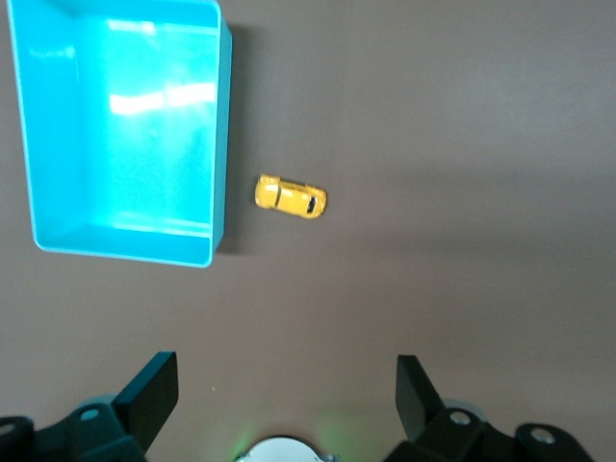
* **pixel column 261, row 325 camera depth:** 63.1 cm
* **estimated depth of pixel column 243, row 402:** 67.5 cm
* **pixel column 491, row 334 distance from viewpoint:** 62.7 cm
